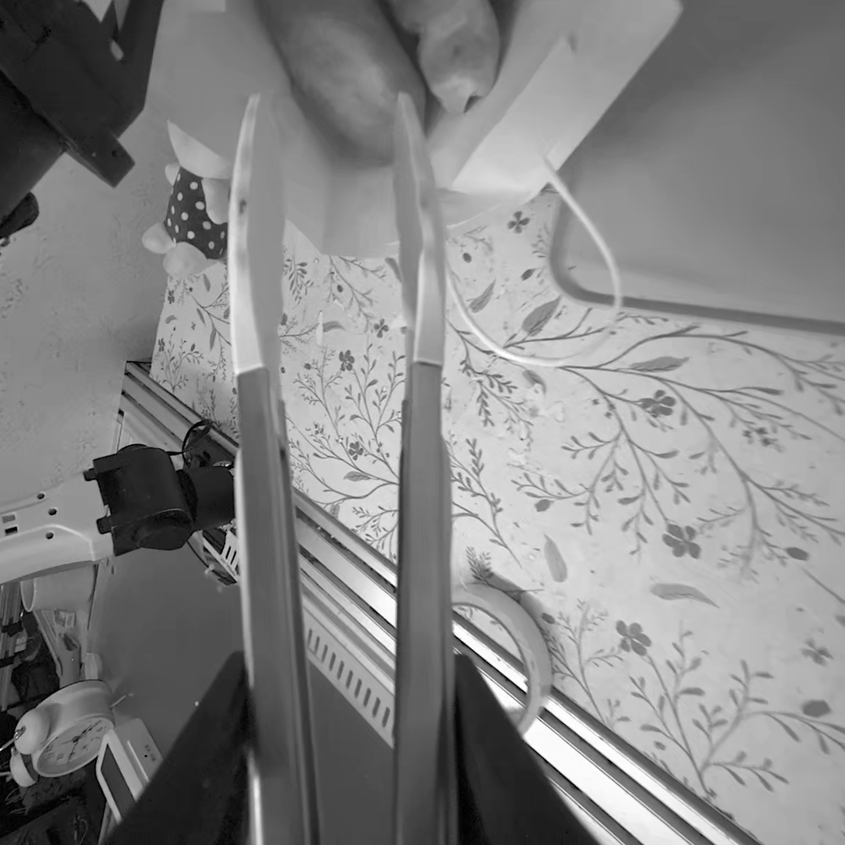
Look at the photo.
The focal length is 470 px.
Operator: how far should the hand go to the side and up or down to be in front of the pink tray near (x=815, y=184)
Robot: right: 23.1 centimetres, up: 7.7 centimetres
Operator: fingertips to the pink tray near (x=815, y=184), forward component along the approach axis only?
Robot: approximately 19.1 centimetres
